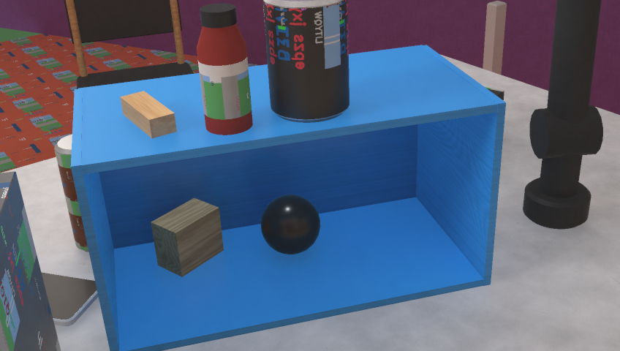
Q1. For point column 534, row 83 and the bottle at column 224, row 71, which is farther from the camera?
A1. Point column 534, row 83.

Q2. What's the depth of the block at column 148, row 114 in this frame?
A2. Close to 0.656 metres.

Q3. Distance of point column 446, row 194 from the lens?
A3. That's 0.844 metres.

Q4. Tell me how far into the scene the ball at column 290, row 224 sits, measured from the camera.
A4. Somewhere near 0.798 metres.

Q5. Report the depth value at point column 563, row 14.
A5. Maybe 0.788 metres.

